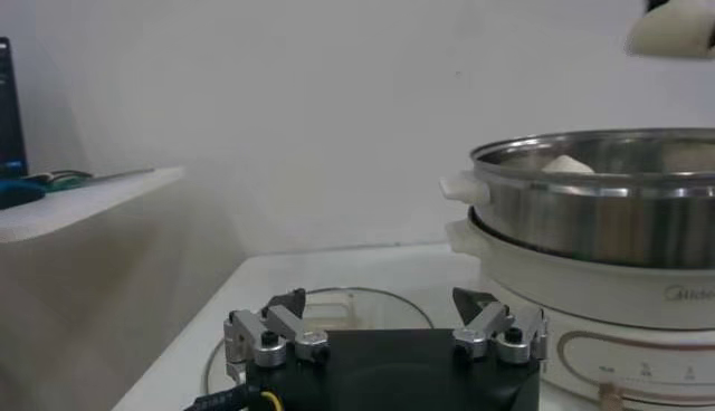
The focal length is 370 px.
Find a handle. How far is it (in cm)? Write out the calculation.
Pixel: (465, 189)
Edge pixels: (440, 188), (488, 188)
Size in pixels = 488 - 440 = 48 px
True size ≈ 5.1 cm
Depth = focal length * true size / size in pixels = 370 * 5.1 / 48 = 39.3 cm
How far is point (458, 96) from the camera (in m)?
0.665
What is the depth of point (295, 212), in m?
0.740
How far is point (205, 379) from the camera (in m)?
0.419
